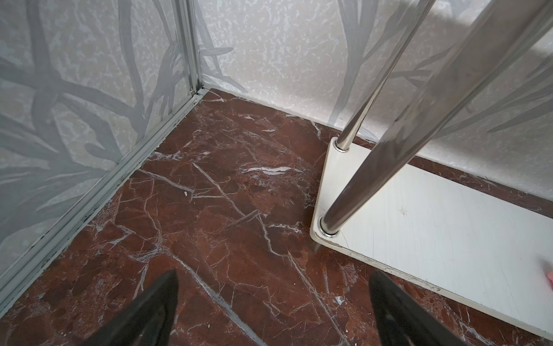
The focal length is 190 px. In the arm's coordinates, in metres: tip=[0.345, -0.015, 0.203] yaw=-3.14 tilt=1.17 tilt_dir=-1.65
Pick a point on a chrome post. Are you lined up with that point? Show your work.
Chrome post: at (505, 23)
Going straight down, the gripper lands at: (244, 322)
Offset right in the picture ≈ 0.084 m
Offset up in the picture ≈ 0.078 m
Picture right, in the arm's axes = (cos(yaw), sin(yaw)) = (cos(-3.14), sin(-3.14)) = (-1.000, -0.002)
Picture up, in the arm's axes = (-sin(yaw), cos(yaw)) = (0.002, -1.000)
Move = offset right · picture right + offset up · picture up = 0.084 · (-1.000, -0.002) + 0.078 · (0.002, -1.000) = (-0.084, -0.078) m
Goal = tip + move = (0.345, -0.015) + (-0.084, -0.078) = (0.261, -0.093) m
Distance to move = √((-0.084)² + (-0.078)²) = 0.115 m
Lined up (within 0.02 m)? 0.115 ≥ 0.02, so no
